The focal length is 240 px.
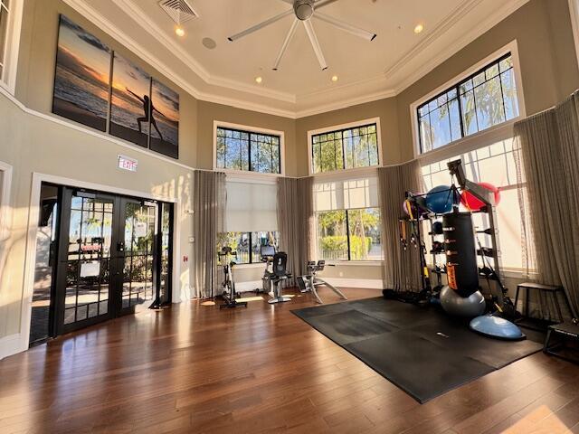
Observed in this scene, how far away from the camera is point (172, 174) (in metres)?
5.63

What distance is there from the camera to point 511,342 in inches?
125

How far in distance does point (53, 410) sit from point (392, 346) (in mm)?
3521

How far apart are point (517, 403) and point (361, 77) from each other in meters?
6.76

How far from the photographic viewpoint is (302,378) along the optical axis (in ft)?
8.23

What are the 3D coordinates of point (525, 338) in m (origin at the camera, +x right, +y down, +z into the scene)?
(3.12, 1.61, 3.23)

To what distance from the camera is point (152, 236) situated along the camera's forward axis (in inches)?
207

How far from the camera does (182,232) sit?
18.9 ft

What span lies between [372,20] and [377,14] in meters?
0.14

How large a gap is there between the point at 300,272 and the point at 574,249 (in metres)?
5.26

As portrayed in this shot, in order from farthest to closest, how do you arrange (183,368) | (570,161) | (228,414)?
(570,161), (183,368), (228,414)

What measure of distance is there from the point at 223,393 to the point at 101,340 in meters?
2.42

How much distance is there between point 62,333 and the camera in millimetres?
3672

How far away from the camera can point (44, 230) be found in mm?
3564

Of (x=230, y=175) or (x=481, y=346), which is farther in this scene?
(x=230, y=175)

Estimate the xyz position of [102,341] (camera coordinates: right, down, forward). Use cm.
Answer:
(-266, 177, 347)

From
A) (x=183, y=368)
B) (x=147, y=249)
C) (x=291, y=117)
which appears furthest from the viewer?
(x=291, y=117)

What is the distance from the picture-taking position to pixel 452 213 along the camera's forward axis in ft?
13.0

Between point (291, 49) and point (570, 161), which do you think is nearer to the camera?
point (570, 161)

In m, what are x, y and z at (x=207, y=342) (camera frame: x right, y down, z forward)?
(-1.15, 1.77, 3.44)

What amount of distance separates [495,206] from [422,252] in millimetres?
1655

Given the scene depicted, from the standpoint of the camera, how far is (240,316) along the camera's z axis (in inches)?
181

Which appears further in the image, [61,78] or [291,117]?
[291,117]
